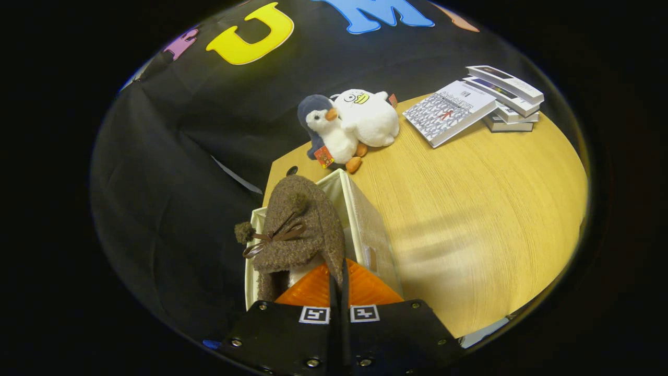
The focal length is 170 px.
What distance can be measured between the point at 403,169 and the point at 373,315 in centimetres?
37.1

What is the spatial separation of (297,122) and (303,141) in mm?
115

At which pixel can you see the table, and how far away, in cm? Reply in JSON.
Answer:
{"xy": [480, 208], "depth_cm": 24.0}

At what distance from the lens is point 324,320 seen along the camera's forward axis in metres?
0.06

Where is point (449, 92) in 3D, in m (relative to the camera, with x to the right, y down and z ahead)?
(0.317, -0.337, 0.324)

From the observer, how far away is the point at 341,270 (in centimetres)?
12.1

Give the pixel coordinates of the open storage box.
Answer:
(365, 219)

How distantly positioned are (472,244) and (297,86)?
2.280 feet

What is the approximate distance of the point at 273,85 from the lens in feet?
1.49

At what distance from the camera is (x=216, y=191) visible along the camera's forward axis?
725mm

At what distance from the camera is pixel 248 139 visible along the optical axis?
671 mm

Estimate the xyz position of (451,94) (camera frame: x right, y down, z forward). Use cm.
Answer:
(31.4, -32.2, 31.8)

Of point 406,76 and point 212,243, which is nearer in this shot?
point 406,76

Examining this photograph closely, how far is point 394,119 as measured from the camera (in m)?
0.39

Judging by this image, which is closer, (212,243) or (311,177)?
(311,177)

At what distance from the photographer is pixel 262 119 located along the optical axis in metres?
0.58

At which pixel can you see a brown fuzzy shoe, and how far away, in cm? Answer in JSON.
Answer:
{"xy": [299, 229], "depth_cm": 14.1}

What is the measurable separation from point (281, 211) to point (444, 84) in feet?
2.27

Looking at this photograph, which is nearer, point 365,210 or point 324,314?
point 324,314

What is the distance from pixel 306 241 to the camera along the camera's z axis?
0.14m
